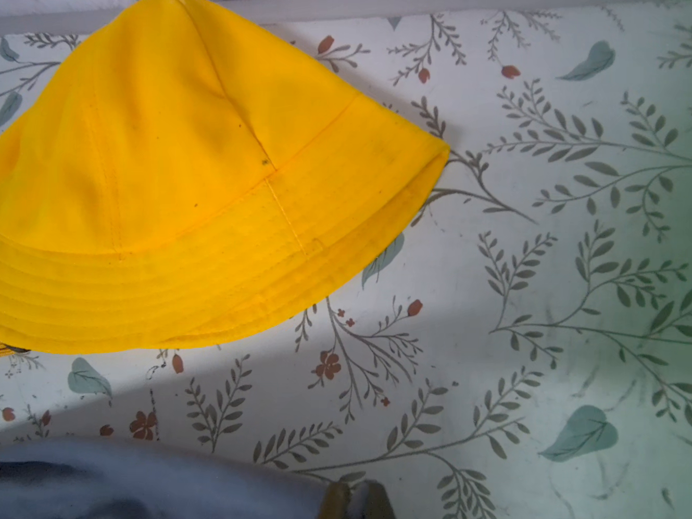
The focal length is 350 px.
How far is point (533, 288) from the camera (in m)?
0.165
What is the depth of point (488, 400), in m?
0.162
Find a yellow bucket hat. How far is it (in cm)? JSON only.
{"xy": [199, 183], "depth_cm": 17.8}
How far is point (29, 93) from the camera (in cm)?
24.4
